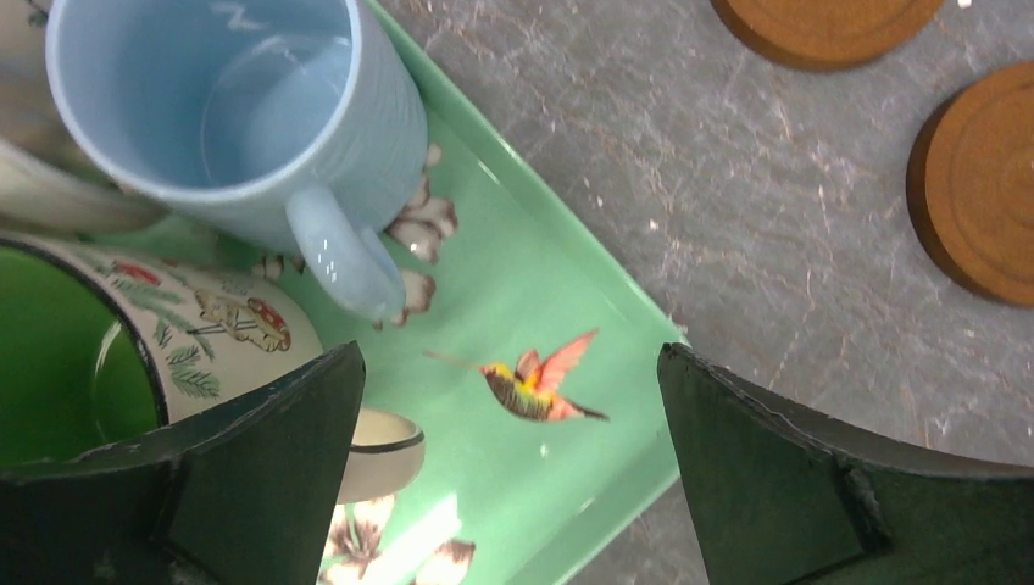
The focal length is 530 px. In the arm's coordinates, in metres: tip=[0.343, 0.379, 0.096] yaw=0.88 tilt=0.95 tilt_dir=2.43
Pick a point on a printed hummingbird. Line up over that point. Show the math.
Printed hummingbird: at (522, 386)
Spot straight below the gripper: (506, 343)
Error right in the picture ≈ 0.007 m
Error up in the picture ≈ -0.019 m
Picture right, in the arm's axes = (cos(yaw), sin(yaw)) = (cos(0.88), sin(0.88)) = (0.637, 0.771)
Picture up, in the arm's axes = (-sin(yaw), cos(yaw)) = (-0.771, 0.637)
Move = error right × picture right + error up × picture up = 0.007 × (0.637, 0.771) + (-0.019) × (-0.771, 0.637) = (0.019, -0.007) m
Goal = tip + move = (0.343, 0.379) + (0.019, -0.007) = (0.362, 0.372) m
Length of the move = √(0.019² + (-0.007)²) = 0.02025 m
Lined up before the move (within 0.02 m)? 0.02025 ≥ 0.02, so no
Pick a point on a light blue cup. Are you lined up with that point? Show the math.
Light blue cup: at (238, 104)
Spot straight below the gripper: (506, 343)
Error right in the picture ≈ -0.117 m
Error up in the picture ≈ 0.103 m
Picture right, in the arm's axes = (cos(yaw), sin(yaw)) = (cos(0.88), sin(0.88)) = (0.637, 0.771)
Picture up, in the arm's axes = (-sin(yaw), cos(yaw)) = (-0.771, 0.637)
Move = error right × picture right + error up × picture up = -0.117 × (0.637, 0.771) + 0.103 × (-0.771, 0.637) = (-0.154, -0.025) m
Goal = tip + move = (0.343, 0.379) + (-0.154, -0.025) = (0.189, 0.354) m
Length of the move = √((-0.154)² + (-0.025)²) = 0.156 m
Lined up (within 0.02 m)? 0.156 ≥ 0.02, so no
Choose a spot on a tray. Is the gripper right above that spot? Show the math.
Tray: at (529, 488)
Spot straight below the gripper: (506, 343)
Error right in the picture ≈ 0.010 m
Error up in the picture ≈ -0.063 m
Picture right, in the arm's axes = (cos(yaw), sin(yaw)) = (cos(0.88), sin(0.88)) = (0.637, 0.771)
Picture up, in the arm's axes = (-sin(yaw), cos(yaw)) = (-0.771, 0.637)
Move = error right × picture right + error up × picture up = 0.010 × (0.637, 0.771) + (-0.063) × (-0.771, 0.637) = (0.055, -0.032) m
Goal = tip + move = (0.343, 0.379) + (0.055, -0.032) = (0.398, 0.347) m
Length of the move = √(0.055² + (-0.032)²) = 0.064 m
Lined up (within 0.02 m)? 0.064 ≥ 0.02, so no
